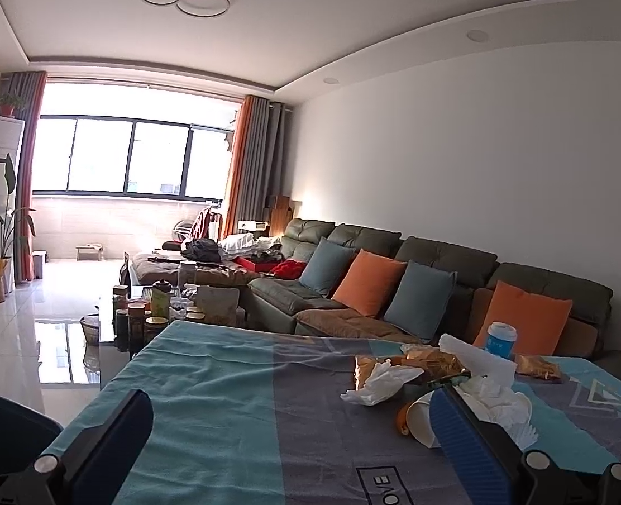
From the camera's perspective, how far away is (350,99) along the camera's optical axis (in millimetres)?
3254

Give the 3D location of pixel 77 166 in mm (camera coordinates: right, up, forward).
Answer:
(-3129, 1276, 3805)

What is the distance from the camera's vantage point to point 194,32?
7.852ft

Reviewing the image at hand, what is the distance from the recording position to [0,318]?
5.981 feet

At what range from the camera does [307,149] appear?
3829mm

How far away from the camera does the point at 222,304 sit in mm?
1247

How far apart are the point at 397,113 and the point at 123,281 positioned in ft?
7.951

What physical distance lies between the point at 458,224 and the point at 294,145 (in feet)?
8.436

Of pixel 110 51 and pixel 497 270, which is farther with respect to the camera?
pixel 110 51

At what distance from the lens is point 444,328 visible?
1669 mm

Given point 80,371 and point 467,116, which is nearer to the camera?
point 80,371

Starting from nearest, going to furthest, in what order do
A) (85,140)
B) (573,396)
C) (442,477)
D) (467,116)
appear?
1. (442,477)
2. (573,396)
3. (467,116)
4. (85,140)

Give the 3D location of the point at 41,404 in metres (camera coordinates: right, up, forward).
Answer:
(-1.252, -0.670, 1.108)

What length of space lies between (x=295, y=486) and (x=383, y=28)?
110.53 inches

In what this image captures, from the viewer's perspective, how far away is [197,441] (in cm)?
24.6

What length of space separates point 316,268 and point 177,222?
2923mm

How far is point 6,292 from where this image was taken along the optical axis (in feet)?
7.406

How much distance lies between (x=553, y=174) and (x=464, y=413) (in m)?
2.038

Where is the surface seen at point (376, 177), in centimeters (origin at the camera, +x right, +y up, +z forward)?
(55.9, 64.6, 284.8)

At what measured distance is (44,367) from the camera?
56.10 inches

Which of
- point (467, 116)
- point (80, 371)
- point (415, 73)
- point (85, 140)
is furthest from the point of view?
point (85, 140)

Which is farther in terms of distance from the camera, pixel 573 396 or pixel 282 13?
pixel 282 13

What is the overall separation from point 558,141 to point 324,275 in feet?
6.013
